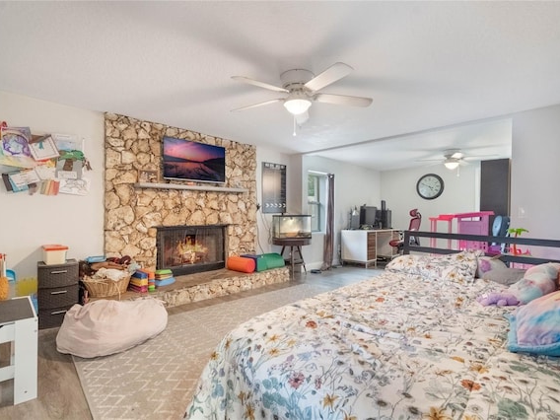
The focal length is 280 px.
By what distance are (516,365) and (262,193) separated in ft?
14.6

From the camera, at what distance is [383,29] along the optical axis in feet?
5.90

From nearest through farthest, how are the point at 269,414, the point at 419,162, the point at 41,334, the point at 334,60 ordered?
the point at 269,414
the point at 334,60
the point at 41,334
the point at 419,162

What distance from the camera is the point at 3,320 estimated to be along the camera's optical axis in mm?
1694

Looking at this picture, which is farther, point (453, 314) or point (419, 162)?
point (419, 162)

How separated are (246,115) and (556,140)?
343 cm

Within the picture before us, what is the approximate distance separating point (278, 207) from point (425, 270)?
3.36m

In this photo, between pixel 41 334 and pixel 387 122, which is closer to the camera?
pixel 41 334

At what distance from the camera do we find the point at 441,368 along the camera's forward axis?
3.36 ft

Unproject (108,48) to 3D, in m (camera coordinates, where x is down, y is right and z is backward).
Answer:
(-1.18, -1.26, -2.05)

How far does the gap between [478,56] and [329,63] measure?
1.11m

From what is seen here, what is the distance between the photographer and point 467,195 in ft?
21.5

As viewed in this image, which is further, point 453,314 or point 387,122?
point 387,122

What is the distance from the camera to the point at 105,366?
2.12 metres

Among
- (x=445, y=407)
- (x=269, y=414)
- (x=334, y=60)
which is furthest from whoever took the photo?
(x=334, y=60)

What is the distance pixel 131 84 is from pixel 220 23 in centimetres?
132

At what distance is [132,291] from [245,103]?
2.56 meters

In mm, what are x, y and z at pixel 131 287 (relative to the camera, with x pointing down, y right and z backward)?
(935, -1792, -3376)

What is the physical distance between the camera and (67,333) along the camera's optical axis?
229cm

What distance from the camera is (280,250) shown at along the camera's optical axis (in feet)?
18.2

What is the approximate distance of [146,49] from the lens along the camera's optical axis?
2059mm

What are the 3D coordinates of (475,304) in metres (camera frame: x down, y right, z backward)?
(0.62, 1.29, -1.84)

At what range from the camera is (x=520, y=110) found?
10.4 feet
